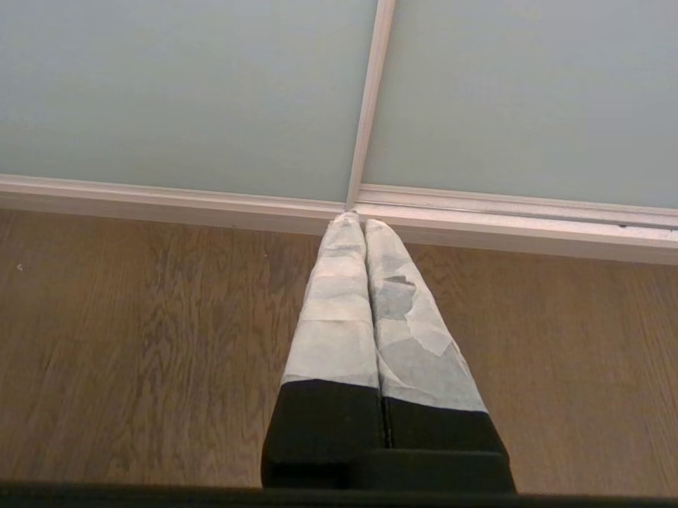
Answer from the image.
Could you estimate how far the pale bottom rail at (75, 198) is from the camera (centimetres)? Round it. 74 centimetres
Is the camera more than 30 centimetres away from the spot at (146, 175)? Yes
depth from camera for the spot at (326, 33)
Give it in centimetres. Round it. 45 centimetres
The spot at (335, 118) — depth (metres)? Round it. 0.55 metres
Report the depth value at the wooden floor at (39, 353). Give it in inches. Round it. 26 inches
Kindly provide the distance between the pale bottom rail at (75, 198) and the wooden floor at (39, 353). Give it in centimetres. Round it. 26 centimetres
